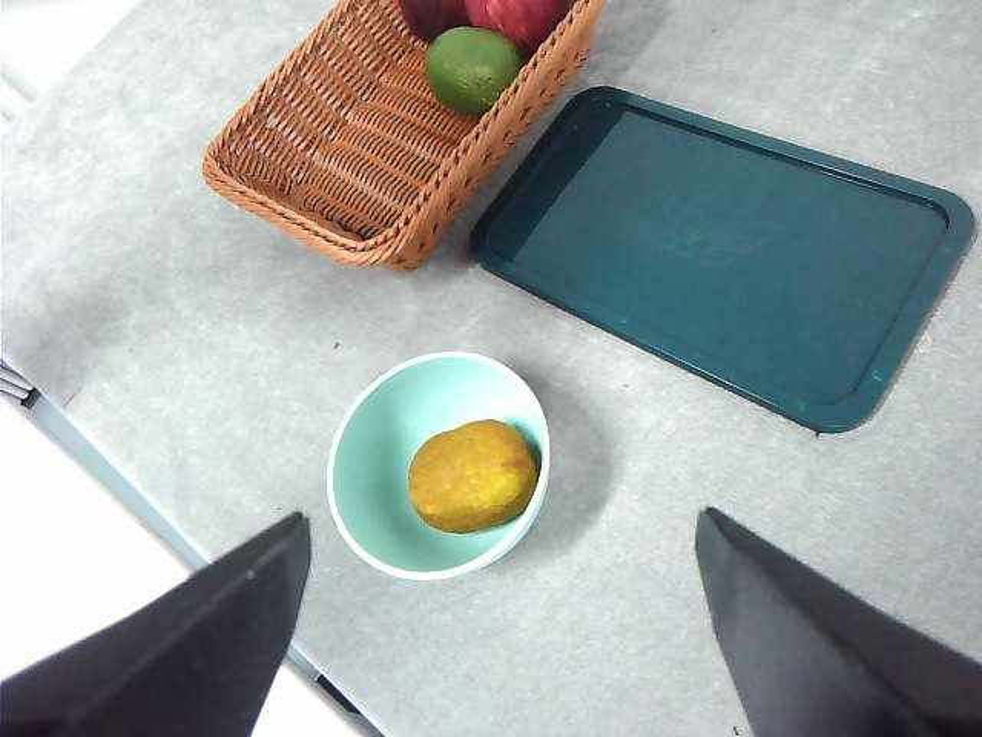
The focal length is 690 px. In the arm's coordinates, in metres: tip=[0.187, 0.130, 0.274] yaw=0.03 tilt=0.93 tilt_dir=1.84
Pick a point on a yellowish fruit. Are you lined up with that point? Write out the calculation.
Yellowish fruit: pixel (473, 475)
Going straight down, the gripper lands at: (656, 680)
Offset right in the image ≈ -0.077 m
Offset up in the image ≈ 0.091 m
Image right, in the arm's axes = (cos(yaw), sin(yaw)) = (cos(0.03), sin(0.03)) = (1.000, 0.030)
Image up, in the arm's axes = (-sin(yaw), cos(yaw)) = (-0.030, 1.000)
Move = offset right × image right + offset up × image up = -0.077 × (1.000, 0.030) + 0.091 × (-0.030, 1.000) = (-0.080, 0.089) m
Target = tip + move = (0.187, 0.130) + (-0.080, 0.089) = (0.107, 0.219) m
Distance to move = √((-0.080)² + 0.089²) = 0.120 m
Lined up (within 0.02 m)? 0.120 ≥ 0.02, so no
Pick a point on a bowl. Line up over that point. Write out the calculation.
Bowl: pixel (369, 461)
Going straight down, the gripper lands at: (656, 680)
Offset right in the image ≈ -0.142 m
Offset up in the image ≈ 0.108 m
Image right, in the arm's axes = (cos(yaw), sin(yaw)) = (cos(0.03), sin(0.03)) = (1.000, 0.030)
Image up, in the arm's axes = (-sin(yaw), cos(yaw)) = (-0.030, 1.000)
Move = offset right × image right + offset up × image up = -0.142 × (1.000, 0.030) + 0.108 × (-0.030, 1.000) = (-0.145, 0.104) m
Target = tip + move = (0.187, 0.130) + (-0.145, 0.104) = (0.042, 0.234) m
Distance to move = √((-0.145)² + 0.104²) = 0.178 m
Already lined up (within 0.02 m)? 0.178 ≥ 0.02, so no
